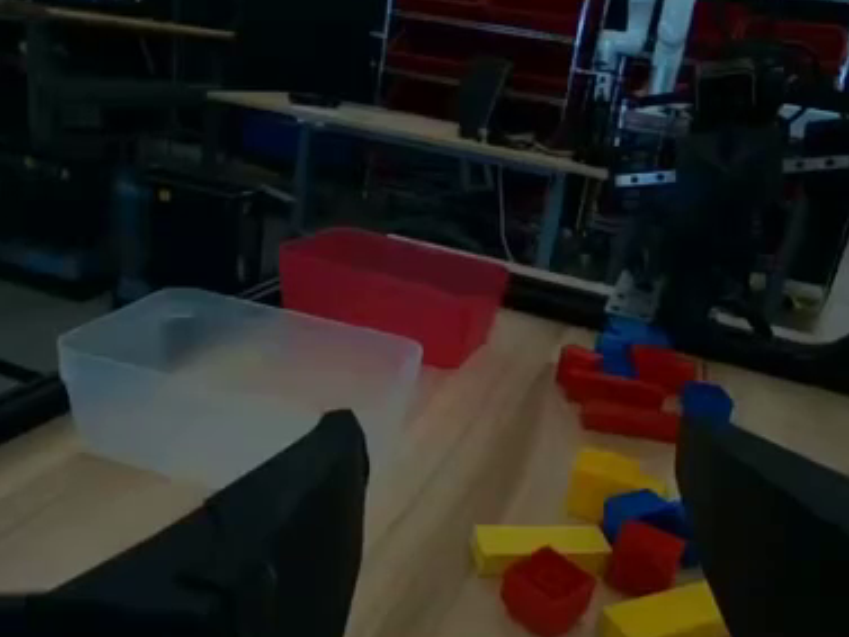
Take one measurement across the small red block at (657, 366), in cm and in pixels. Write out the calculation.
True size ≈ 5.4 cm
Opposite edges: (630, 356), (689, 379)
Apparent size = √((689 - 630)² + (379 - 356)²) = 63 px
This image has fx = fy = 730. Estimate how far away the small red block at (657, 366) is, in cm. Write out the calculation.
Distance from the camera = focal length · true size / apparent size = 730 · 5.4 / 63 = 62.6 cm
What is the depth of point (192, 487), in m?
0.401
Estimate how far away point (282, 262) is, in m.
0.622
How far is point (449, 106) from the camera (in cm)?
327.3
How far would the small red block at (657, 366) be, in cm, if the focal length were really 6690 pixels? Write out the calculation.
Distance from the camera = focal length · true size / apparent size = 6690 · 5.4 / 63 = 573.4 cm
